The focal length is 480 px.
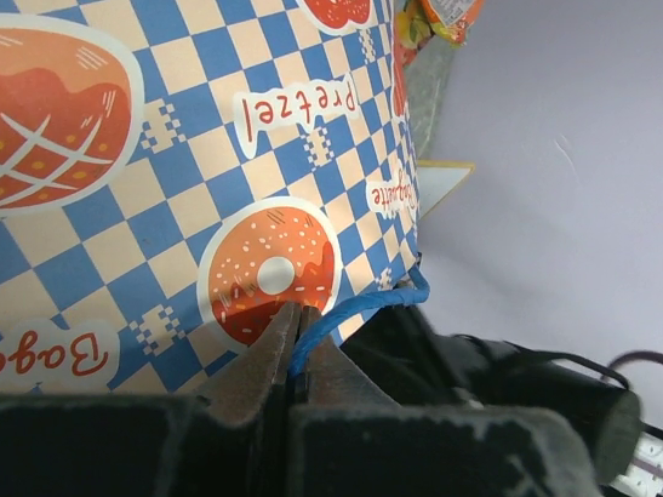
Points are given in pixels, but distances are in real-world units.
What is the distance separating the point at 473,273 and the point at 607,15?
45.5 centimetres

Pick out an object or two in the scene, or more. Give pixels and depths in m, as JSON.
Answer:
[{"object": "checkered wall", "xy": [177, 142], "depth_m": 0.136}]

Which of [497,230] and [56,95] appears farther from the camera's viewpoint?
[497,230]

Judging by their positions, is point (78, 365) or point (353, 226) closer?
point (78, 365)

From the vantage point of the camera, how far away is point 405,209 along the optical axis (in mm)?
223

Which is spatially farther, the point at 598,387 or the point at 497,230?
the point at 497,230

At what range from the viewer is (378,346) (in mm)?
272

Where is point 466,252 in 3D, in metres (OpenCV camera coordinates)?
(0.251, 0.008, 0.892)

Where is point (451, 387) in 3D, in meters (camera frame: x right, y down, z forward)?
(0.065, 0.075, 0.255)

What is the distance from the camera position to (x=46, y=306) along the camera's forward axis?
118mm

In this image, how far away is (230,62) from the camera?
14.6 centimetres

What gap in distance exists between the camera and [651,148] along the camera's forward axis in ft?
2.29

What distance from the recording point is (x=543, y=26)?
74.8 cm

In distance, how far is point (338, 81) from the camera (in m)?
0.18

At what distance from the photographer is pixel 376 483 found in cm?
3.1

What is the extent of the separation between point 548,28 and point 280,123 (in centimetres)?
74.6

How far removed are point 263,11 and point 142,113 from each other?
0.06 meters

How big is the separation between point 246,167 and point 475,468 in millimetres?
133
